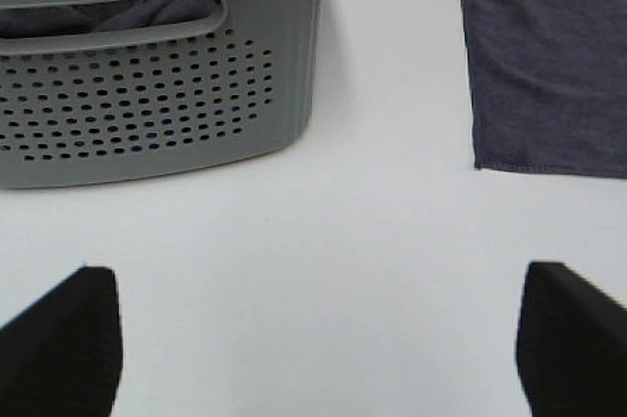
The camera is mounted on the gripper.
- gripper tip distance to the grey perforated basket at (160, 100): 28.9 cm
